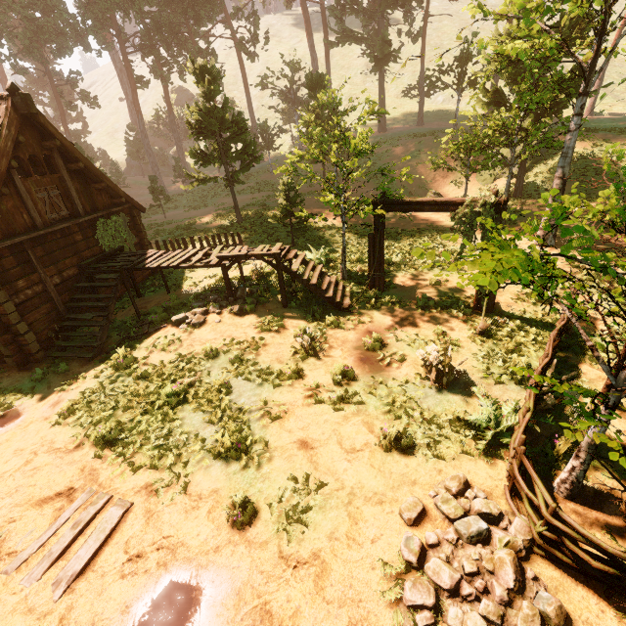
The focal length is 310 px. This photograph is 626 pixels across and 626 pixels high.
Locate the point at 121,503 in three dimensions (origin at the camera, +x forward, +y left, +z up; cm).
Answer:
(562, 344, -342)

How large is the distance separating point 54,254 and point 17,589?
415 inches

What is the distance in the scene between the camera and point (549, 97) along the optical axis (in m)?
13.6

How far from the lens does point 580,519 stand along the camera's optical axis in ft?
15.7

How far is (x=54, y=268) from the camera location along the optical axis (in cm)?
1139

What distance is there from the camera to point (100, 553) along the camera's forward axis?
500cm

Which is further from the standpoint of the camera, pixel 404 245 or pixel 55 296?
pixel 404 245

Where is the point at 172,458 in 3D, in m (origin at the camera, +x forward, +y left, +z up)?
(6.34, 2.84, -2.94)

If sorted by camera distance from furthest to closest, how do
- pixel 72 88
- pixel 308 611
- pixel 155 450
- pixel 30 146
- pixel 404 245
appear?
pixel 72 88
pixel 404 245
pixel 30 146
pixel 155 450
pixel 308 611

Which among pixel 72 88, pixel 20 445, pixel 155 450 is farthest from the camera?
pixel 72 88

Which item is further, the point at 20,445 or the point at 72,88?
the point at 72,88

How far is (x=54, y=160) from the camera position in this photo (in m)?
12.0

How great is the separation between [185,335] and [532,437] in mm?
9555

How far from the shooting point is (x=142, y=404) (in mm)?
7695

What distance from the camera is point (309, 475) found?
581 cm

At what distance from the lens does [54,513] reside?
222 inches

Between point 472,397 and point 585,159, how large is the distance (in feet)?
88.4

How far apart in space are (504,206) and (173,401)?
10188mm

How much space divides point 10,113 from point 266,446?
1306 centimetres

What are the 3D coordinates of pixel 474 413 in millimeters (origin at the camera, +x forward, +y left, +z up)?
(6512, -3368, -2086)

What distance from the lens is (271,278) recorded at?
1314 centimetres

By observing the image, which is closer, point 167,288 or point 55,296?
point 55,296

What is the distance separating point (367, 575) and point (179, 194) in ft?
123
